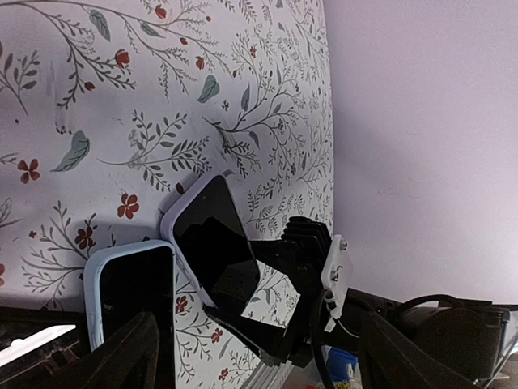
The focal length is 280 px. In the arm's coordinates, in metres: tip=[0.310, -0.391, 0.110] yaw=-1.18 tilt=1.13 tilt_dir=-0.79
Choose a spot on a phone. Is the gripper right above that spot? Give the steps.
Phone: pixel (202, 224)
Going straight down, the gripper lands at: (121, 280)
Error right in the picture ≈ 0.089 m
Error up in the picture ≈ 0.014 m
Picture right, in the arm's axes = (cos(yaw), sin(yaw)) = (cos(-1.18), sin(-1.18)) = (0.381, -0.925)
Picture up, in the arm's axes = (-sin(yaw), cos(yaw)) = (0.925, 0.381)
Move = error right × picture right + error up × picture up = 0.089 × (0.381, -0.925) + 0.014 × (0.925, 0.381) = (0.047, -0.077) m
Target = tip + move = (0.310, -0.391) + (0.047, -0.077) = (0.357, -0.468) m
Distance to move = √(0.047² + (-0.077)²) = 0.090 m
Lined up (within 0.02 m)? 0.090 ≥ 0.02, so no
